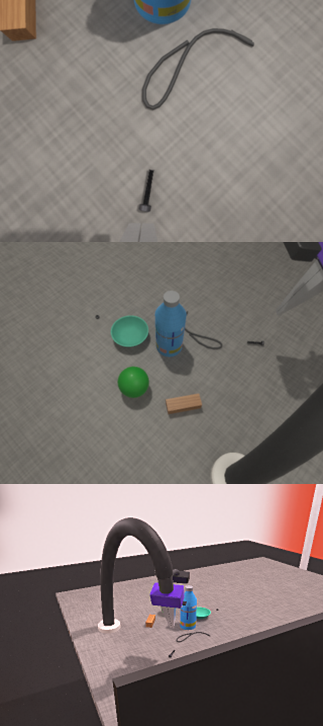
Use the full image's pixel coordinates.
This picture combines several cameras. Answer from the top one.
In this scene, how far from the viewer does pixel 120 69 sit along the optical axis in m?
0.277

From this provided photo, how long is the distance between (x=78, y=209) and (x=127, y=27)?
19.7cm

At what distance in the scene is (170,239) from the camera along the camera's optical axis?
246mm

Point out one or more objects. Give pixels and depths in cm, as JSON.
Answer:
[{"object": "block", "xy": [18, 19], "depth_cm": 26.3}, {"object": "bolt", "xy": [147, 194], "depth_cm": 24.5}]

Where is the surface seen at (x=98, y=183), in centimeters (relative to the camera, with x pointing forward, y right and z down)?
(25.5, -6.2, 6.2)

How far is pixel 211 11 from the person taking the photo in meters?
0.288

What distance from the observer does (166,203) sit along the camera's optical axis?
0.826 ft

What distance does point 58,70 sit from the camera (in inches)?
10.89

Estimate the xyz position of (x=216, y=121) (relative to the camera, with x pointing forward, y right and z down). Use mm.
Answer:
(266, 57, 0)

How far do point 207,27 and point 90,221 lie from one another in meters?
0.235

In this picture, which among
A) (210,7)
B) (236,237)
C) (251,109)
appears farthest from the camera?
(210,7)

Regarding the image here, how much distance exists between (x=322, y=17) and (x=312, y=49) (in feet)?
0.135

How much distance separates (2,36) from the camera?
28.4cm

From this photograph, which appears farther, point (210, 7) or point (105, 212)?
point (210, 7)

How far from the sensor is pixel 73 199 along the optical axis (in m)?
0.253

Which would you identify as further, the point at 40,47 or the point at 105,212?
the point at 40,47

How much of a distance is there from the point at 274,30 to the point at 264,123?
10.6 cm

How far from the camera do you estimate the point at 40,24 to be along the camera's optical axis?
0.939 feet
